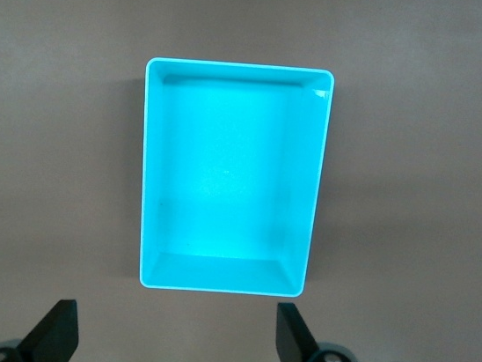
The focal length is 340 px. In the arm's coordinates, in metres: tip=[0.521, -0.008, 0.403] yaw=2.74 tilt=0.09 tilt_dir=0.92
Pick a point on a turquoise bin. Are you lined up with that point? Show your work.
Turquoise bin: pixel (234, 131)
Spot straight below the gripper: (198, 174)
Offset right in the image ≈ 0.057 m
Offset up in the image ≈ 0.067 m
Image right, in the arm's axes = (cos(yaw), sin(yaw)) = (cos(2.74), sin(2.74)) = (-0.920, 0.391)
Image up, in the arm's axes = (-sin(yaw), cos(yaw)) = (-0.391, -0.920)
Move = offset right · image right + offset up · image up = 0.057 · (-0.920, 0.391) + 0.067 · (-0.391, -0.920) = (-0.079, -0.039) m
New position = tip + move = (0.521, -0.008) + (-0.079, -0.039) = (0.442, -0.047) m
Distance to move = √((-0.079)² + (-0.039)²) = 0.088 m
Lined up (within 0.02 m)? 0.088 ≥ 0.02, so no
